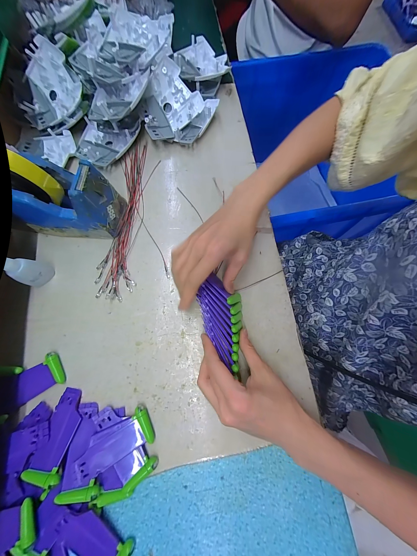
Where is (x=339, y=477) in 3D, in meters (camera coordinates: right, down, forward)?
(0.125, 0.191, 0.183)

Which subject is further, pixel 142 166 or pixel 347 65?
pixel 347 65

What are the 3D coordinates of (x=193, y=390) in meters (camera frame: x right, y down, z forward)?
(-0.020, 0.151, 0.257)

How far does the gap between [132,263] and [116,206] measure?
0.305 ft

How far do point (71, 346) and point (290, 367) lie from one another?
30.7 cm

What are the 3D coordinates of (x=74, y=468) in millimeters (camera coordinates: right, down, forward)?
(-150, 215, 216)

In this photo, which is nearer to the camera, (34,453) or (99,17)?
(34,453)

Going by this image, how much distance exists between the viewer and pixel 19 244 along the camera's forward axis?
0.308 meters

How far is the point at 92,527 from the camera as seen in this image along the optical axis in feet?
0.691

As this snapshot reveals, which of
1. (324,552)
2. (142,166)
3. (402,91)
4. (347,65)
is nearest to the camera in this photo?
(402,91)

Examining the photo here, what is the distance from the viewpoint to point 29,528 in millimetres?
199

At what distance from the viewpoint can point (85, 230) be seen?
29.4 cm

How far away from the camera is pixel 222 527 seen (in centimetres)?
21.8

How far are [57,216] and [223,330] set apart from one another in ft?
0.905

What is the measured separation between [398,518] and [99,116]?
2.017 feet

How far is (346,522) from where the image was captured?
22.0 cm

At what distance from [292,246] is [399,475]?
328 mm

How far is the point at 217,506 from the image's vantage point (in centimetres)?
22.4

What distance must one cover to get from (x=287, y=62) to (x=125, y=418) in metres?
0.849

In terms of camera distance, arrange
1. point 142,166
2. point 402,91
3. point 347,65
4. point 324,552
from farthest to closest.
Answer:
point 347,65, point 142,166, point 324,552, point 402,91

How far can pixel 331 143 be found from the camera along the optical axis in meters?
0.256

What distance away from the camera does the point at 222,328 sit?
0.243 metres

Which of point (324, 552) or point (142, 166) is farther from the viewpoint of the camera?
point (142, 166)
